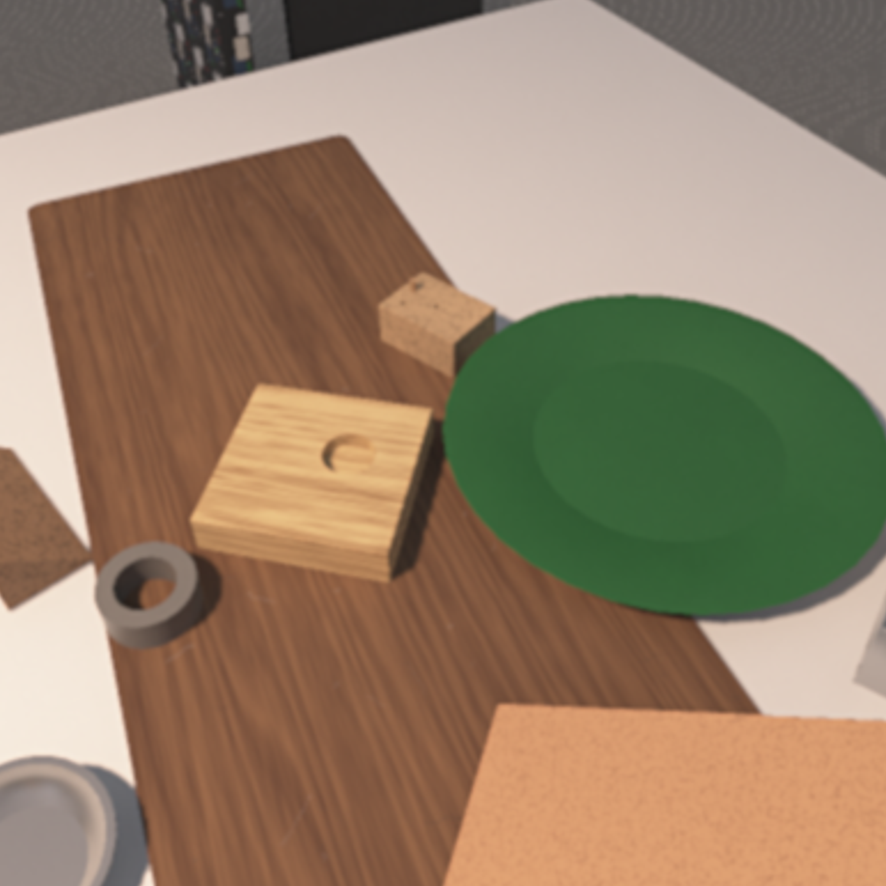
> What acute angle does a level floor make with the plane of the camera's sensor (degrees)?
43 degrees.
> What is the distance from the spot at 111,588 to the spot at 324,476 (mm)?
123 mm.
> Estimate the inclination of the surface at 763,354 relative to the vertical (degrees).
79 degrees.
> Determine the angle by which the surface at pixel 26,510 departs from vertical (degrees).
50 degrees.
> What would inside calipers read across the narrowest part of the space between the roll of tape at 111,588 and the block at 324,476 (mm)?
15 mm.
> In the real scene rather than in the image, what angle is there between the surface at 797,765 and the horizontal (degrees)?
27 degrees.
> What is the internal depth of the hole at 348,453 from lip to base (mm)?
9 mm.
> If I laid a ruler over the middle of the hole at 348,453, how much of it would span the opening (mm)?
30 mm.
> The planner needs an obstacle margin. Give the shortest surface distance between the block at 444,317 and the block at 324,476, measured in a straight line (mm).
51 mm.
